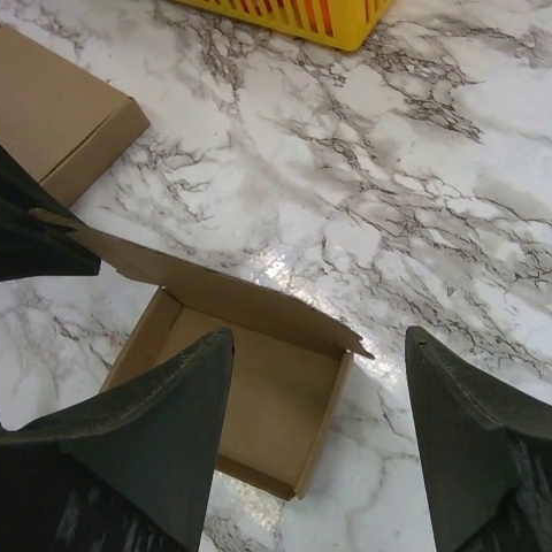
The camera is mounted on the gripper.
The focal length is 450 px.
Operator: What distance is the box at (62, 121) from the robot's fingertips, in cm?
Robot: Roughly 33.3 centimeters.
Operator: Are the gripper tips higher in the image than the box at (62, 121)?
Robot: No.
